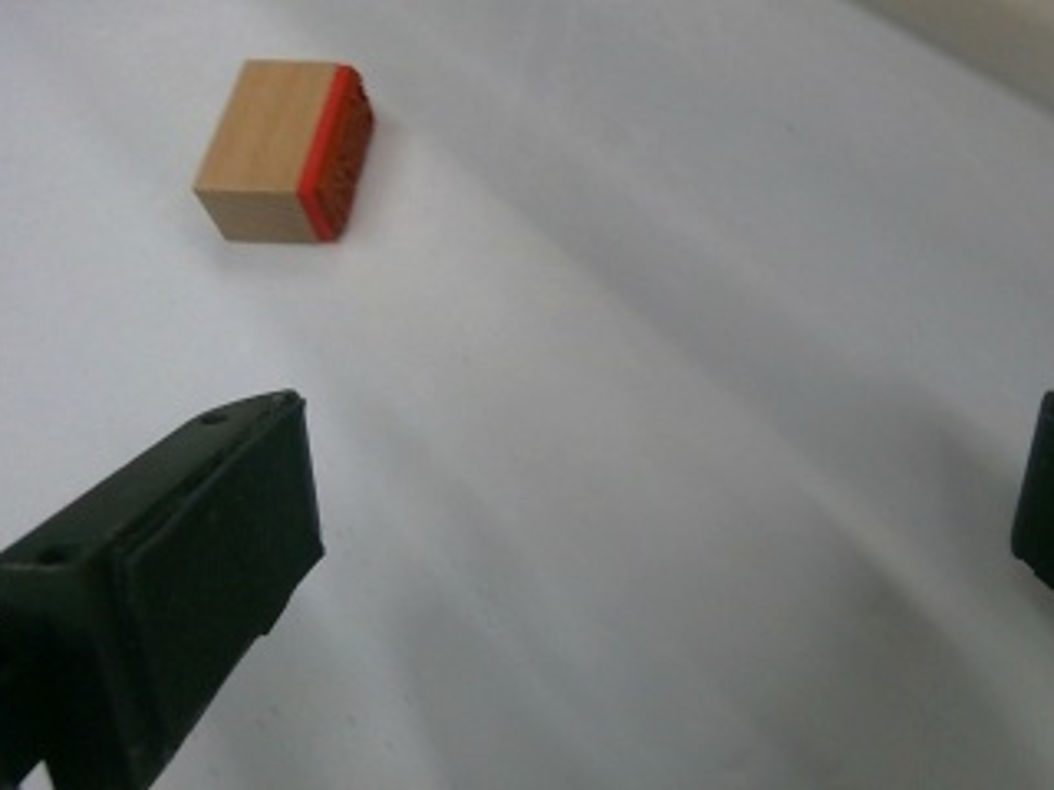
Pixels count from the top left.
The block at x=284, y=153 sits 13.4cm from the camera.
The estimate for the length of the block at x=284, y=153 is 3.9cm.
